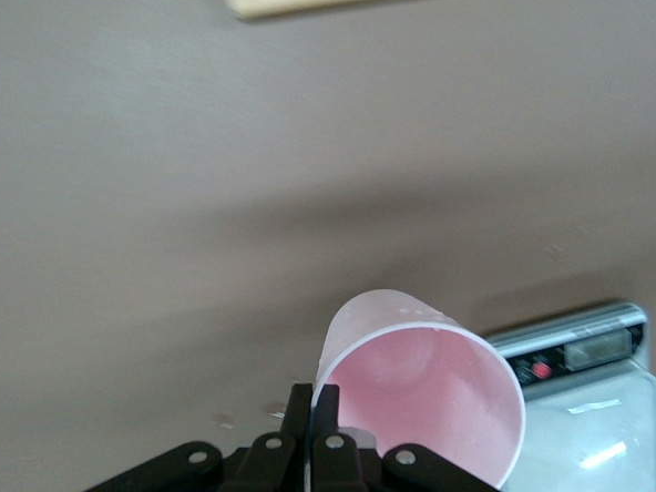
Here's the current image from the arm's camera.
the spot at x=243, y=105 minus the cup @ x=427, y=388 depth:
2.5 inches
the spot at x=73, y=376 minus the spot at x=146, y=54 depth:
1.7 inches
